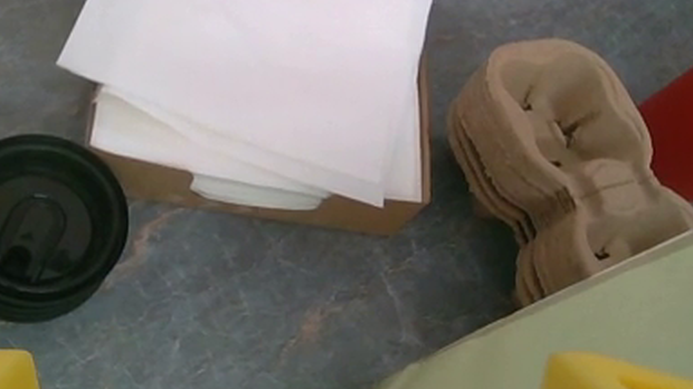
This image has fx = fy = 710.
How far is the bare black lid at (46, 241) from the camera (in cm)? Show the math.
Actual span ≈ 9.4 cm
Endpoints: (43, 134), (49, 318)
Span in the image = √((49 − 43)² + (318 − 134)²) = 184 px
Depth = focal length × actual span / span in the image = 710 × 9.4 / 184 = 36.3 cm
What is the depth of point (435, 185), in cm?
50.8
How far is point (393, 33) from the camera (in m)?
0.486
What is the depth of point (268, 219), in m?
0.456
